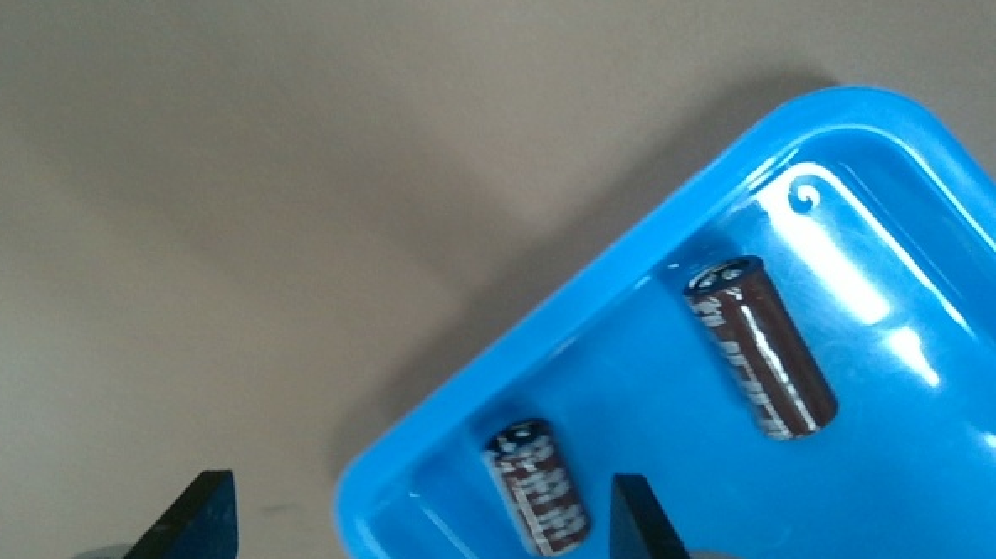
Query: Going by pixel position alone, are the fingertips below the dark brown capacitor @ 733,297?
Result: yes
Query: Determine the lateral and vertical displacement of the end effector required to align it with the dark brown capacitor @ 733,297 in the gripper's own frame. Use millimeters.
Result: right 101 millimeters, up 46 millimeters
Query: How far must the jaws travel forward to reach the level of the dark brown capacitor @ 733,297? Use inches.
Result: 2.3 inches
